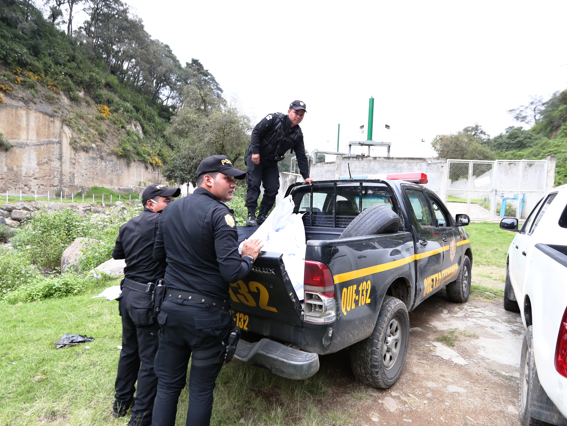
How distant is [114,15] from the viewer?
38364mm

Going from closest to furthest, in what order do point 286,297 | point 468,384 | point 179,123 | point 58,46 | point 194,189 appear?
point 194,189, point 286,297, point 468,384, point 179,123, point 58,46

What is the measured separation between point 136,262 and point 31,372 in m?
1.87

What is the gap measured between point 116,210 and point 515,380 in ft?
34.0

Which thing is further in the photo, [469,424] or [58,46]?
[58,46]

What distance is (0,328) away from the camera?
15.0 ft

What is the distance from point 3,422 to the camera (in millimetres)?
2646

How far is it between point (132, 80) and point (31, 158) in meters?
20.0

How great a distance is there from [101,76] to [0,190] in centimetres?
1679

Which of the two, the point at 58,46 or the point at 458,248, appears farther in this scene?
the point at 58,46

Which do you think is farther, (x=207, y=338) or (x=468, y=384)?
(x=468, y=384)

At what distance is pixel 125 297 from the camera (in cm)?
265

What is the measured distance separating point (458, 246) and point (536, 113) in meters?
52.1

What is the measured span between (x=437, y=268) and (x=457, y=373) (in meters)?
1.22

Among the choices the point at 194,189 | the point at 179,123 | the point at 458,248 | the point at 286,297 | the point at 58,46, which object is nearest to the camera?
the point at 194,189

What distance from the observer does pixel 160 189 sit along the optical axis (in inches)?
123

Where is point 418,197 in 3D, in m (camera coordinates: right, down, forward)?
(1.63, -0.18, 4.35)

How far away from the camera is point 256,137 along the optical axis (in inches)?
174

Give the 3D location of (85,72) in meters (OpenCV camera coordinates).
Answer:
(-19.56, -13.80, 34.91)

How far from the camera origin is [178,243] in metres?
2.18

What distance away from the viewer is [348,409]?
2.80 metres

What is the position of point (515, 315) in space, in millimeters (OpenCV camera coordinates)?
(3269, 1445, 5083)

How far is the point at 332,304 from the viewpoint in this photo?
7.92ft
